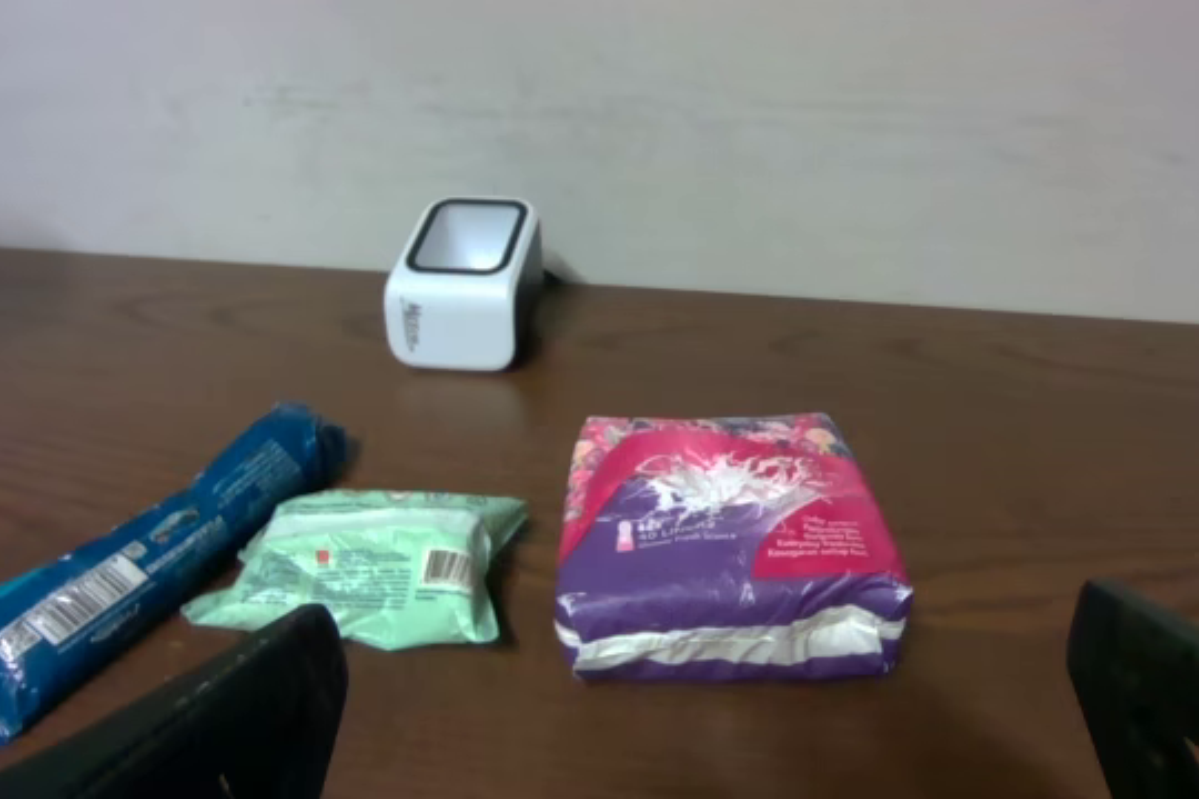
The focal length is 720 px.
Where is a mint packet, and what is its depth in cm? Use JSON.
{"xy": [374, 553], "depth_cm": 30.0}
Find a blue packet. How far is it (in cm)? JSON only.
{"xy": [72, 611], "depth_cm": 27.6}
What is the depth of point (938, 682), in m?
0.290
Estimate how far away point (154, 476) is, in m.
0.394
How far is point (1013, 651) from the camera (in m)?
0.303
